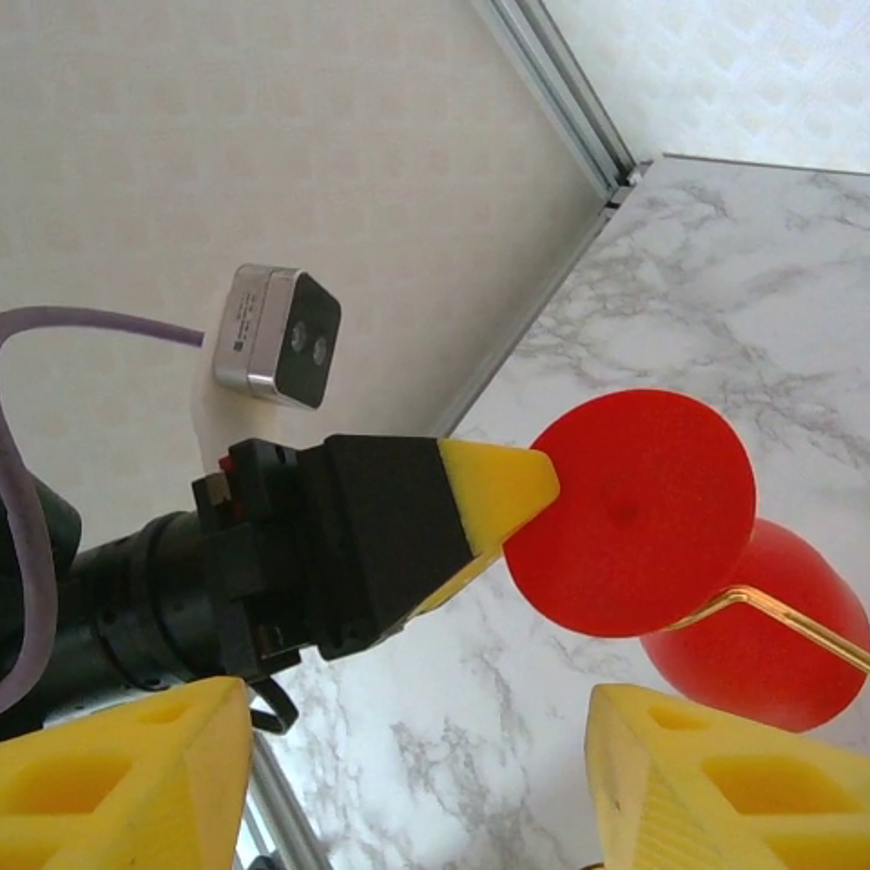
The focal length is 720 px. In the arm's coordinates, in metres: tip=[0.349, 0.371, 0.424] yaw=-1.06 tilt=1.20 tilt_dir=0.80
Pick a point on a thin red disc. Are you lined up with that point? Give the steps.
Thin red disc: pixel (642, 535)
Going straight down, the gripper lands: below the image
Gap right in the image ≈ 0.004 m
Gap up in the image ≈ 0.073 m
Image right, in the arm's axes = (cos(yaw), sin(yaw)) = (cos(-1.06), sin(-1.06)) = (0.489, -0.872)
Image up, in the arm's axes = (-sin(yaw), cos(yaw)) = (0.872, 0.489)
Move = gap right * image right + gap up * image up = 0.004 * (0.489, -0.872) + 0.073 * (0.872, 0.489) = (0.066, 0.032) m
New position = tip + move = (0.349, 0.371) + (0.066, 0.032) = (0.415, 0.403) m
Distance to move = sqrt(0.066^2 + 0.032^2) = 0.073 m
Lined up (within 0.02 m)? 0.073 >= 0.02, so no
